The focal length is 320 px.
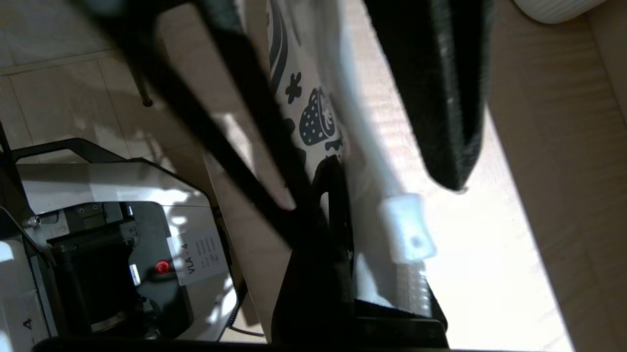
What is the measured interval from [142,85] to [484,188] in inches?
37.01

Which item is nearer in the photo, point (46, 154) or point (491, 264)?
point (491, 264)

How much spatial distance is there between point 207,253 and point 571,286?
0.592m

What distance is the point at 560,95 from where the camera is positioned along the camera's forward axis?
27.1 cm

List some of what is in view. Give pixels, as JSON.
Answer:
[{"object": "printed bag", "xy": [308, 113]}]

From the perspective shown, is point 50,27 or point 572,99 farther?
point 50,27

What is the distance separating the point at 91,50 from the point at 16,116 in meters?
0.257

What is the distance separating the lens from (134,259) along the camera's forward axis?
62.2cm

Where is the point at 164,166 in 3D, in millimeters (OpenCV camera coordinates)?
(-428, -27, 893)

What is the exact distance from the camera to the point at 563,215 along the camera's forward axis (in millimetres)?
256

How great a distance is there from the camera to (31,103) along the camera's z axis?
0.825 m

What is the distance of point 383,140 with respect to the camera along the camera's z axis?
21.9 centimetres

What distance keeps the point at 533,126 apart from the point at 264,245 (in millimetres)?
236

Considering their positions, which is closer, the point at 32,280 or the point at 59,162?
the point at 32,280

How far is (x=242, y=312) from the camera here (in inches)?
34.45

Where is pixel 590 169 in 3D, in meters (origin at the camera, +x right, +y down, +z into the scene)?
(0.239, -0.005, 0.271)

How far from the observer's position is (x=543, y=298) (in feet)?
0.789

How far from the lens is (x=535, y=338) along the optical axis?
0.768 ft
